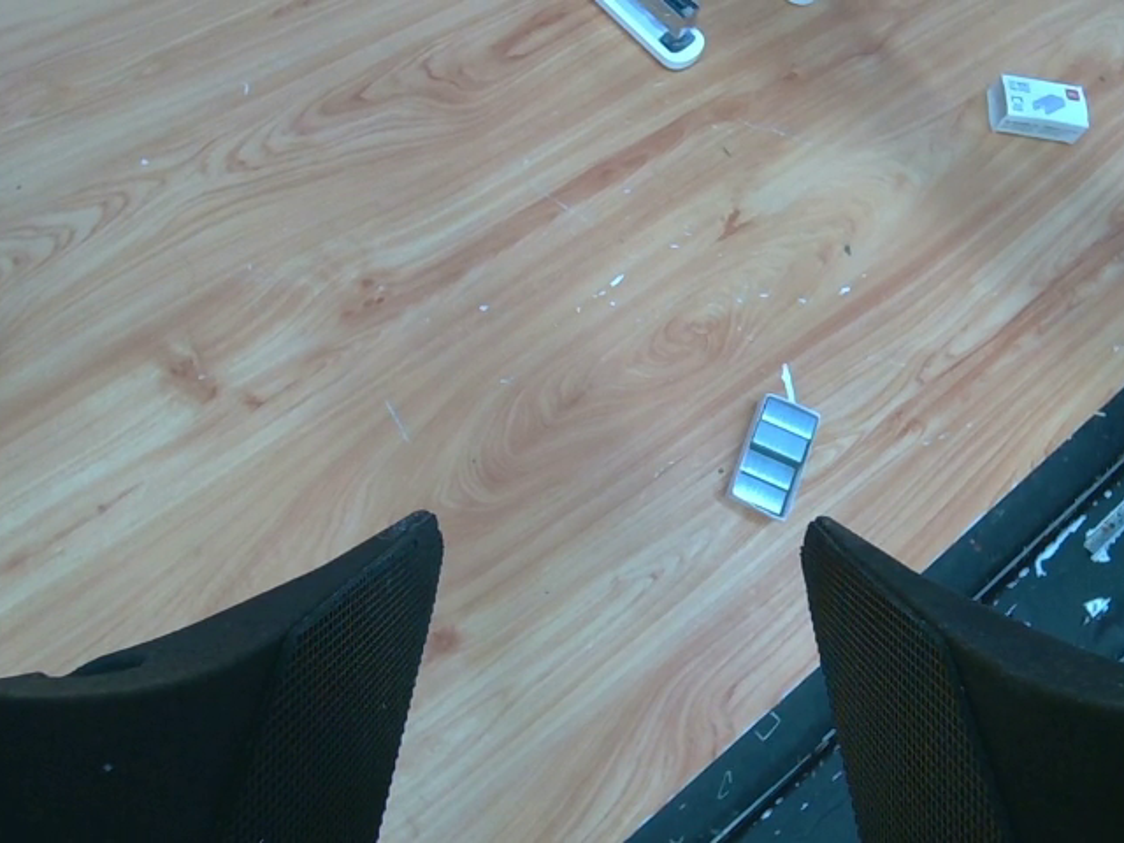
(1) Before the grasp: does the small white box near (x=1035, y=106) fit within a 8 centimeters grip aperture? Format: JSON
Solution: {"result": true}
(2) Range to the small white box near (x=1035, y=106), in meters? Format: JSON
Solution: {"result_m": 0.449}
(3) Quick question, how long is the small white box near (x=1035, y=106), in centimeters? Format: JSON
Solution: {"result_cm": 5.8}
